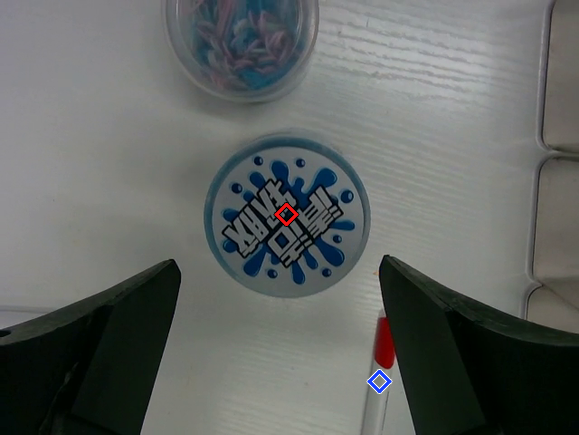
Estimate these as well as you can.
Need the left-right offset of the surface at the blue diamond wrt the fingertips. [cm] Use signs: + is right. 6.3
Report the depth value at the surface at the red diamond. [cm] 13.6
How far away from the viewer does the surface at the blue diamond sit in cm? 23.3
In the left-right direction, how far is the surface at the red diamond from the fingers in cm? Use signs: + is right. 0.3
